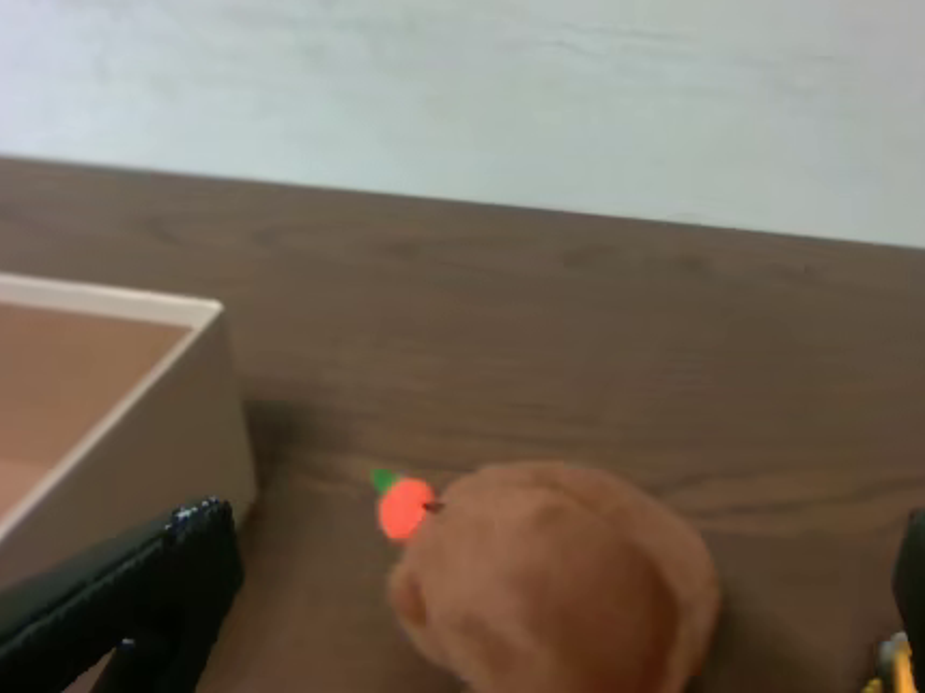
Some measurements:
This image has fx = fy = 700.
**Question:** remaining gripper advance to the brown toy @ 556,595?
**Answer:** 0.072m

